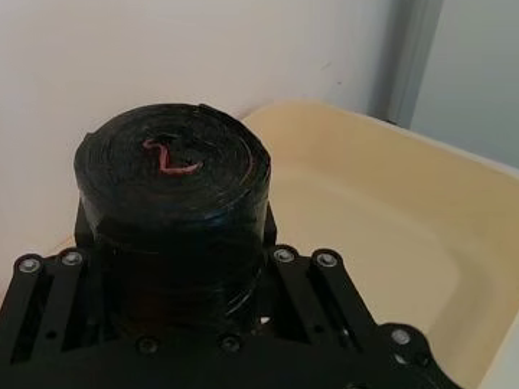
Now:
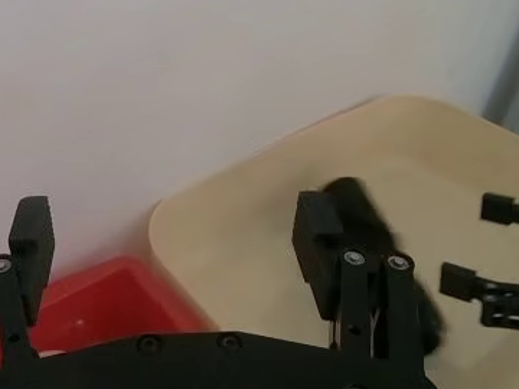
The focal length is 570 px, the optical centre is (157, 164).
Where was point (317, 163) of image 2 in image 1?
hidden
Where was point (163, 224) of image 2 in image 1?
hidden
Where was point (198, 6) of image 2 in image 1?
[0, 54]
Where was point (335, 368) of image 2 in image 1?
on the gripper
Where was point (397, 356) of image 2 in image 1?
on the gripper
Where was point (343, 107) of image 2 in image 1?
hidden
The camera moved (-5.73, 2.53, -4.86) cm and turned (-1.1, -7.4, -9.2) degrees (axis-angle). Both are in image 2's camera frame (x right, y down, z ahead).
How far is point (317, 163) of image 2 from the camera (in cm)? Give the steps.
In image 1: hidden, so can't triangulate
Estimated depth ~ 55.6 cm
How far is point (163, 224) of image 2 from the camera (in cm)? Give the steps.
In image 1: hidden, so can't triangulate
Estimated depth ~ 43.5 cm
